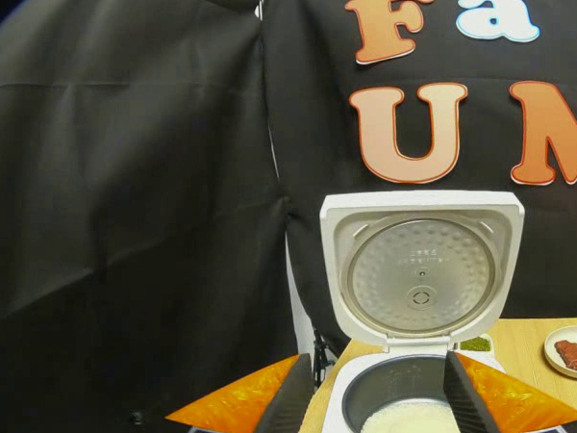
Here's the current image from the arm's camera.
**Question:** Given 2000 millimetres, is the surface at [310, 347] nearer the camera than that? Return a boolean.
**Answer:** True

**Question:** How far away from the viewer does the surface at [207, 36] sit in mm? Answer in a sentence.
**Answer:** The depth is 768 millimetres.

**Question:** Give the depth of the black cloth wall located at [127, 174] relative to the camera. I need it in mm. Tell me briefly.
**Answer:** Looks like 555 millimetres.

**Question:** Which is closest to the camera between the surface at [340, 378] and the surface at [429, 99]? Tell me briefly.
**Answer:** Looks like the surface at [340, 378].

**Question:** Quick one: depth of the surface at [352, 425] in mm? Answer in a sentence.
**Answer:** I'd say 266 millimetres.

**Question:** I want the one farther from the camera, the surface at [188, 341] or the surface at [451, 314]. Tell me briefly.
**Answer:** Farther: the surface at [188, 341]

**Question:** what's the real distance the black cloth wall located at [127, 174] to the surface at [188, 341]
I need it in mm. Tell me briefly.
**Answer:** 465 millimetres or so.

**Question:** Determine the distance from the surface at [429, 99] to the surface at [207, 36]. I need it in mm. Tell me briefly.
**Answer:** Approximately 693 millimetres.

